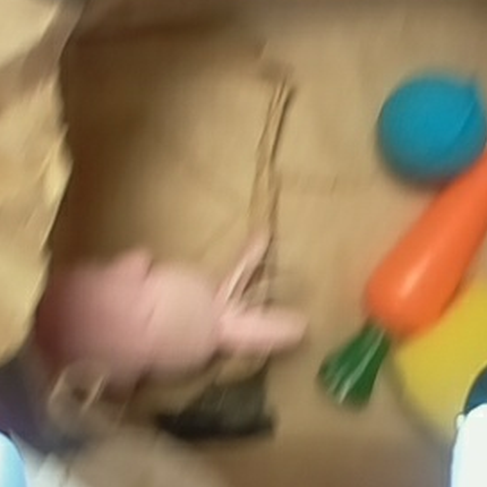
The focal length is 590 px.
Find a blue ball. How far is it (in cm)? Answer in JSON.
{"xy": [432, 129], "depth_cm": 20.6}
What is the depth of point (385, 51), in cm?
24.1
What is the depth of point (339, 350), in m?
0.220
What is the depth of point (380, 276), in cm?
21.7
